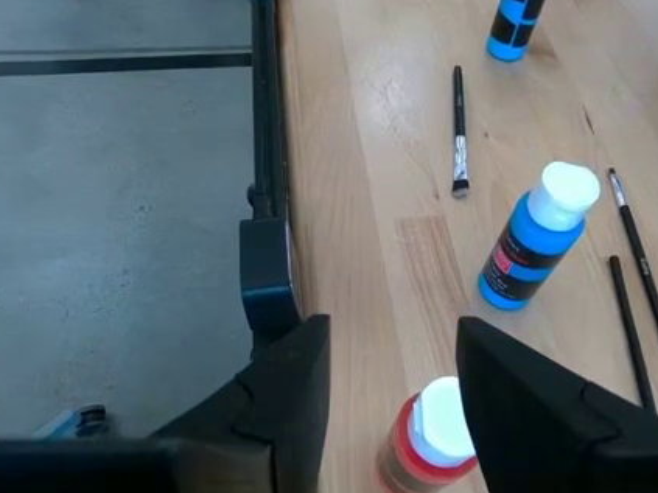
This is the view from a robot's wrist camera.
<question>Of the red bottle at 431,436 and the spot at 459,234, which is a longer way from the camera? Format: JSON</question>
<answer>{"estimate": "spot at 459,234"}</answer>
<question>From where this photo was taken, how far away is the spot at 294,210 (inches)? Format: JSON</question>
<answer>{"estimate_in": 13.4}</answer>
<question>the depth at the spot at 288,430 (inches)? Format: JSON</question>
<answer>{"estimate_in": 2.6}</answer>
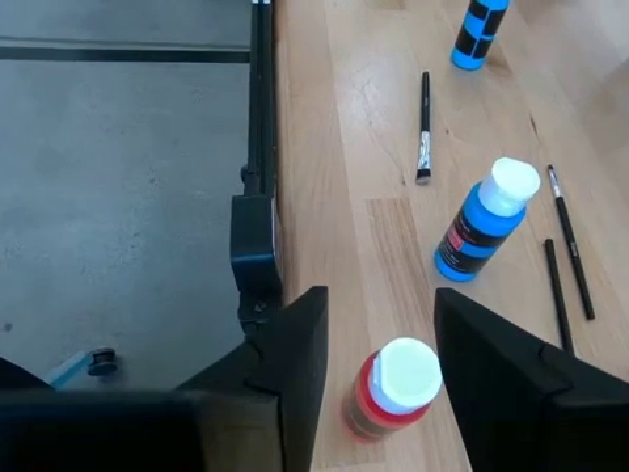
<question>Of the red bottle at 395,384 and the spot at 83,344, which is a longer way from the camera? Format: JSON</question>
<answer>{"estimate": "spot at 83,344"}</answer>
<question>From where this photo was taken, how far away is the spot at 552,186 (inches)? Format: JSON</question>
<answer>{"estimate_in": 13.6}</answer>
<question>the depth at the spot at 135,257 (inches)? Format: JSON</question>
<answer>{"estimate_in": 48.9}</answer>
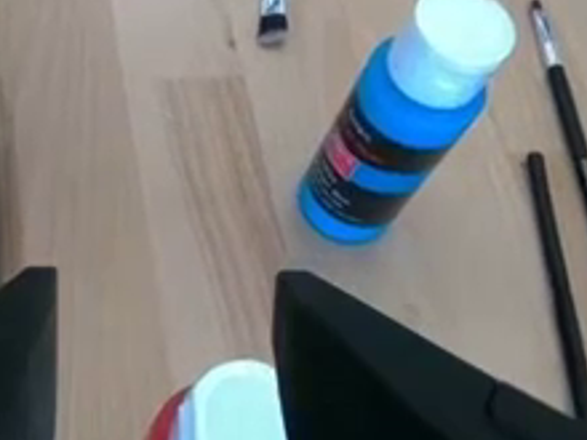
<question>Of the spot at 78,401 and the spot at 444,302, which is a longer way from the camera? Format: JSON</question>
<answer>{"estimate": "spot at 444,302"}</answer>
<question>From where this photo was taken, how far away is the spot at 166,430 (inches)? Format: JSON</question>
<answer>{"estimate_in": 7.1}</answer>
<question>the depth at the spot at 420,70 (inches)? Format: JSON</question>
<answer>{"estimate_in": 9.4}</answer>
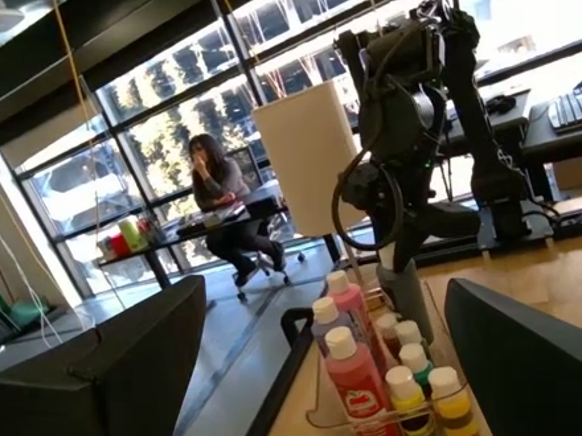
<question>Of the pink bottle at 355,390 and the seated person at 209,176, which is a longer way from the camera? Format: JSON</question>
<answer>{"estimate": "seated person"}</answer>
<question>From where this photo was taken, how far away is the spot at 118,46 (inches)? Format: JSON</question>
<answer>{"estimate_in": 140.6}</answer>
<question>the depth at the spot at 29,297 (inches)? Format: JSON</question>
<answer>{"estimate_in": 182.5}</answer>
